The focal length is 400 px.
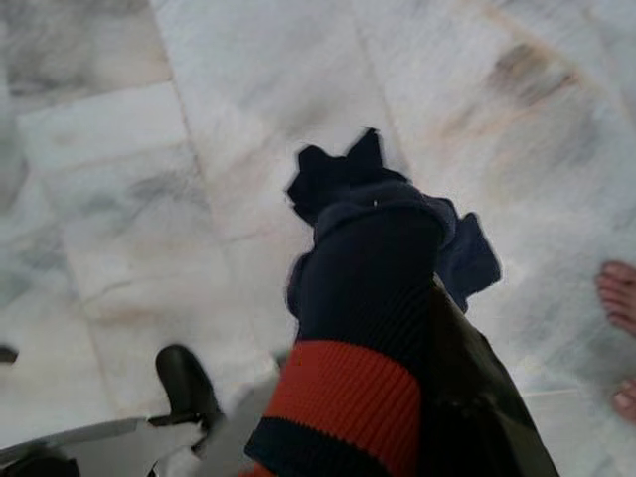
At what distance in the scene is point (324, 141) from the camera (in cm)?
65.4

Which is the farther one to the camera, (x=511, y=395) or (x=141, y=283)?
(x=141, y=283)

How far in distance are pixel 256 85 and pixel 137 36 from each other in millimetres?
240

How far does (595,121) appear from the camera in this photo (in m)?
0.626

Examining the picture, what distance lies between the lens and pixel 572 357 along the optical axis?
61.1 cm

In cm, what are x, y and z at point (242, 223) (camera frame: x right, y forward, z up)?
(-12.6, 66.1, 2.0)

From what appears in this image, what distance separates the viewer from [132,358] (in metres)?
0.671

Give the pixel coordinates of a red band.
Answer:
(345, 399)

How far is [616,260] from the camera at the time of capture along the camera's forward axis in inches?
24.01

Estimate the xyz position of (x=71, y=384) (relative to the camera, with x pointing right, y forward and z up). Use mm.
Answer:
(-424, 682, -253)

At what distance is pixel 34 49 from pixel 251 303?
612 mm

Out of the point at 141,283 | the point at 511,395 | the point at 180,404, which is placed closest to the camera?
the point at 511,395

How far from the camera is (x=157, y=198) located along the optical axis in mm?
681

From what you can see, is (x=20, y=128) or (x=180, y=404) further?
(x=20, y=128)

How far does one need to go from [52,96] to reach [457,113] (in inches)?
27.79

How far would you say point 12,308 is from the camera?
703mm

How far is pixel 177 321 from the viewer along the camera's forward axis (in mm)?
666

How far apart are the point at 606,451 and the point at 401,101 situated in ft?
2.017
